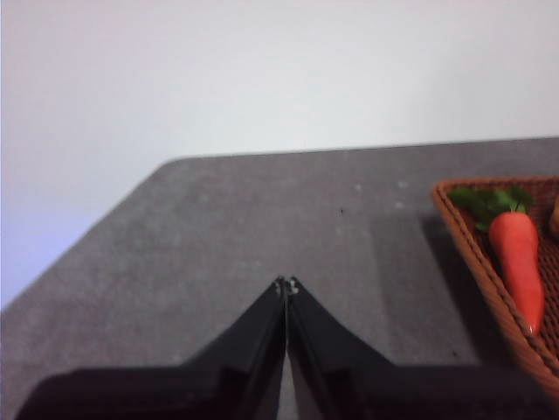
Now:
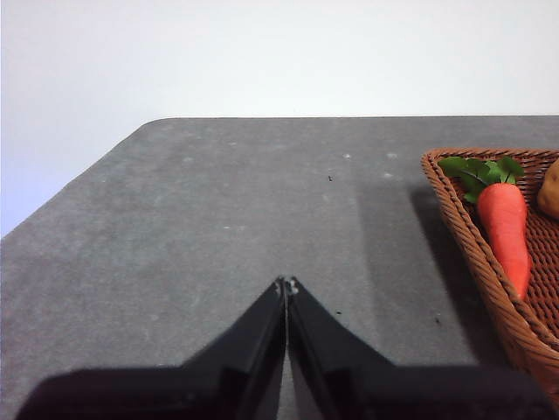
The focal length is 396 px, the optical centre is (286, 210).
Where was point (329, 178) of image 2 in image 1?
[341, 211]
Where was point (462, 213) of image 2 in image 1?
[472, 246]
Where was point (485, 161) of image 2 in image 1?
[493, 190]
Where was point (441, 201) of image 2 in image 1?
[452, 233]
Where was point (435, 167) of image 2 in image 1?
[444, 198]
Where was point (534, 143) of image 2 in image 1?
[543, 167]
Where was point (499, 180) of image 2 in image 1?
[508, 209]
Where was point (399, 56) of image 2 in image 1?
[404, 88]
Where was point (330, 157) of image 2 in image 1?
[341, 189]
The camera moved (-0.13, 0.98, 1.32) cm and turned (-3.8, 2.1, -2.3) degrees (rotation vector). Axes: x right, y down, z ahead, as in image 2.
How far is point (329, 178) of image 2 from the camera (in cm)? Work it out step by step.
In image 1: (341, 211)
Lens distortion: small
With the camera's turn undone = (341, 211) rotated by (3.8, -2.1, 2.3) degrees = (327, 187)
Disparity in y = 187 − 178 = 9 px, too small to triangulate
Estimated depth ≈ 51.3 cm
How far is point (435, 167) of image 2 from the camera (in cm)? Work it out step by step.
In image 1: (444, 198)
Lens distortion: small
With the camera's turn undone = (444, 198) rotated by (3.8, -2.1, 2.3) degrees = (429, 178)
Disparity in y = 178 − 167 = 11 px
Pixels from centre = 178 − 210 = -32 px
Depth = (focal length × move down − pixels from centre × move ahead) / disparity = (396 × 0.98 − (-32) × 1.32) / 11 = (388.08 − (-42.24)) / 11 = 430.32 / 11 = 39.1 cm
